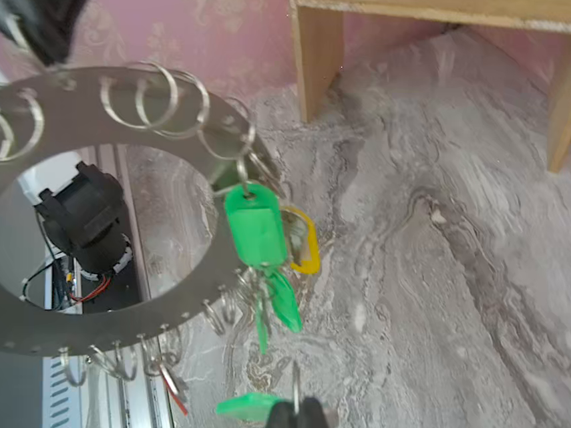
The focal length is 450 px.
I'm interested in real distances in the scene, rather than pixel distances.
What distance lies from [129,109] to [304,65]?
58.5cm

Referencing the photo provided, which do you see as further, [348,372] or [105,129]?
[348,372]

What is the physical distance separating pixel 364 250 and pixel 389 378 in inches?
6.12

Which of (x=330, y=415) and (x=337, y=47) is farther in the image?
(x=337, y=47)

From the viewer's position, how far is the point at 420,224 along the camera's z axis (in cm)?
60.9

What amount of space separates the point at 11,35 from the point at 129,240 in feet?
1.776

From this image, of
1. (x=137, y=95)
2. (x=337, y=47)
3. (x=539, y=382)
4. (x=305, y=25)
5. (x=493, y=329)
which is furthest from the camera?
(x=337, y=47)

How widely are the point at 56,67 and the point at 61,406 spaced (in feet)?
1.570

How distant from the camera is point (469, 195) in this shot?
24.78 inches

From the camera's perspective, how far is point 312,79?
2.419 ft

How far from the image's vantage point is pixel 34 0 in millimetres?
128

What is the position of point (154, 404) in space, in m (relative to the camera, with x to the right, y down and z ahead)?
(-0.140, 0.189, 0.507)

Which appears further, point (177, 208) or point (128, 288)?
point (177, 208)

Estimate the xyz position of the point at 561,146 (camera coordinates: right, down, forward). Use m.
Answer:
(0.383, -0.089, 0.608)

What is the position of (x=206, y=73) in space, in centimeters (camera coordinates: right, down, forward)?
(-14.9, -25.4, 83.9)

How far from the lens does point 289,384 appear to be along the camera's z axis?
0.500m

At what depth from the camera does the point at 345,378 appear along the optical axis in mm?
497

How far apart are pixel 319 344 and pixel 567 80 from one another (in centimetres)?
48.6

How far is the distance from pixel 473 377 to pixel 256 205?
395 millimetres

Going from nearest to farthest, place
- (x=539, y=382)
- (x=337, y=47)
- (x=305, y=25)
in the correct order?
(x=539, y=382) < (x=305, y=25) < (x=337, y=47)

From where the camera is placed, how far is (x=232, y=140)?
167 millimetres

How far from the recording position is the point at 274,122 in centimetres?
77.9

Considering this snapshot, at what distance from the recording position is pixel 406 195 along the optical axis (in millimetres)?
642
